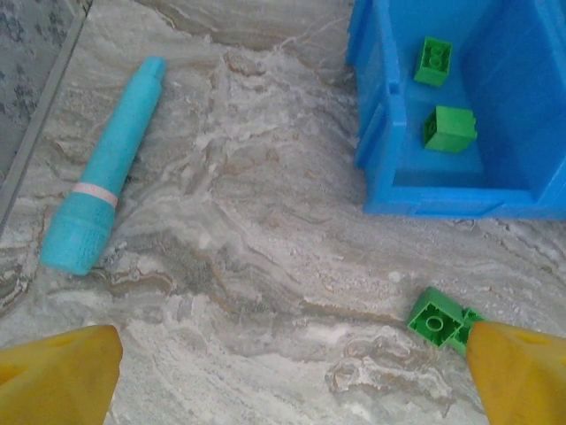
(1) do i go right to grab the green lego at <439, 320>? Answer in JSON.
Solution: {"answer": true}
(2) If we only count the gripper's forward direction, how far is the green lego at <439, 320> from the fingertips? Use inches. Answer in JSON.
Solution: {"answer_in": 6}
